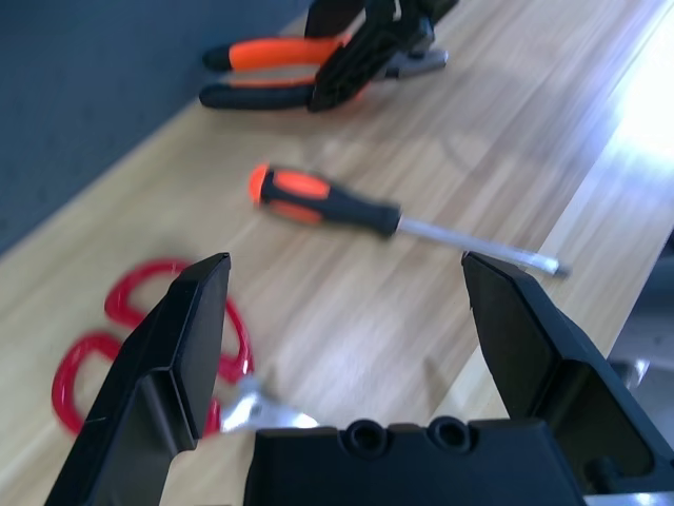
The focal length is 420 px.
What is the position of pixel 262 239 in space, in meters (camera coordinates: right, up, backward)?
(-0.045, 0.010, -0.253)

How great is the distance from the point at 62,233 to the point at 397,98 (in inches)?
9.60

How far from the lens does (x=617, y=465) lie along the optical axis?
0.070 m

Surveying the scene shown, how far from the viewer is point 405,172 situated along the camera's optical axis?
0.889ft

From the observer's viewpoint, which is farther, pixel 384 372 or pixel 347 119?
pixel 347 119

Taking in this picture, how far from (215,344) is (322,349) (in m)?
0.114

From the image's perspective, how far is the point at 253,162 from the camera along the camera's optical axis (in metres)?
0.284

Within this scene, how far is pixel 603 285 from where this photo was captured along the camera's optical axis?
22.8 cm

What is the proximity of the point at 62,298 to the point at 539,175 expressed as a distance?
300 mm

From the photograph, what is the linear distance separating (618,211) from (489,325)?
0.191 metres

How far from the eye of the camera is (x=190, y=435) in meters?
0.089

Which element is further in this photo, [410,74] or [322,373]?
[410,74]

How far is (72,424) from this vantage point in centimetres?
20.3

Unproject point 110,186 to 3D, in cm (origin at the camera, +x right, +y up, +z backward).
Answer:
(-14.9, 4.6, -27.2)

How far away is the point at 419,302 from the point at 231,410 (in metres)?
0.112

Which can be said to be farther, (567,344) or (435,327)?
(435,327)

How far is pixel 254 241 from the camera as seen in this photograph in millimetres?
252

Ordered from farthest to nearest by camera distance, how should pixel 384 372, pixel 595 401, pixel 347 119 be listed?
pixel 347 119
pixel 384 372
pixel 595 401

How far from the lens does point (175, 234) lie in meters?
0.259

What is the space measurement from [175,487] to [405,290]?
0.490ft

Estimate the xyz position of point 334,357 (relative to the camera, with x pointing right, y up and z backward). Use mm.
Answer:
(-1, -53, -215)

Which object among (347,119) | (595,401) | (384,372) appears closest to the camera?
(595,401)

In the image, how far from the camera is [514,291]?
10.0 centimetres
